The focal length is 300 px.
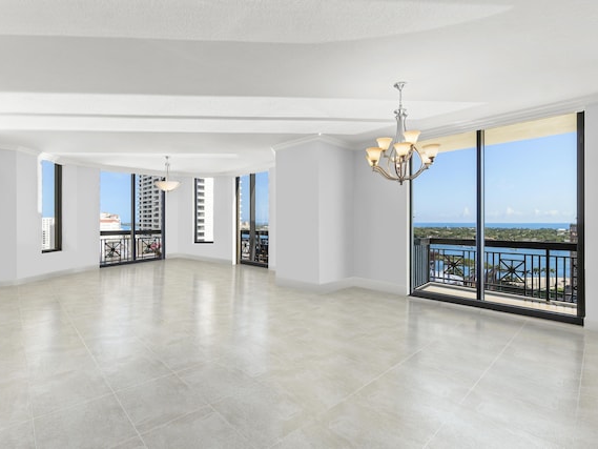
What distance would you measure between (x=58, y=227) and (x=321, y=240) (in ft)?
19.5

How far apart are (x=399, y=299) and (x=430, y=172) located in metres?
2.12

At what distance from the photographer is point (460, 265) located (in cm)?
538

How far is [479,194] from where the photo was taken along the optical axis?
13.5 feet

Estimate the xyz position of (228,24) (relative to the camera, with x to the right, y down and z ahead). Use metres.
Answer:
(-0.48, -1.36, 2.06)

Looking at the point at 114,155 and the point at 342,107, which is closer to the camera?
the point at 342,107

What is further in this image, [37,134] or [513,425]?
[37,134]

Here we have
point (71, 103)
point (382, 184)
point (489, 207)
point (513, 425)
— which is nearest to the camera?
point (513, 425)

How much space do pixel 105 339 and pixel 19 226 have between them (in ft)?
13.8

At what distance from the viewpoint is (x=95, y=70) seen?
2690mm

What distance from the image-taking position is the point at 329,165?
5.16 m

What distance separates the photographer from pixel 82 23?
2.03 metres

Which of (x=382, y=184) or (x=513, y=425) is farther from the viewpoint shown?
(x=382, y=184)

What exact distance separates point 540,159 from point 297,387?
213 inches

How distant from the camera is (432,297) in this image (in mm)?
4500

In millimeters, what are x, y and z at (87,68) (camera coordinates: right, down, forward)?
(-1834, -1353, 2650)

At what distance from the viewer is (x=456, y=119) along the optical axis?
158 inches

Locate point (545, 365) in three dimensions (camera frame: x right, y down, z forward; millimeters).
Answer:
(2054, 1170, 2460)

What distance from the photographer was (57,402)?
196 cm

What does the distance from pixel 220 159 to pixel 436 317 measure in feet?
17.2

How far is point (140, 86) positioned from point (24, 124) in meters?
2.49

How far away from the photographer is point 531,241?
4.62 metres

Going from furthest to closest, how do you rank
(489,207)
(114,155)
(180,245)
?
1. (180,245)
2. (114,155)
3. (489,207)
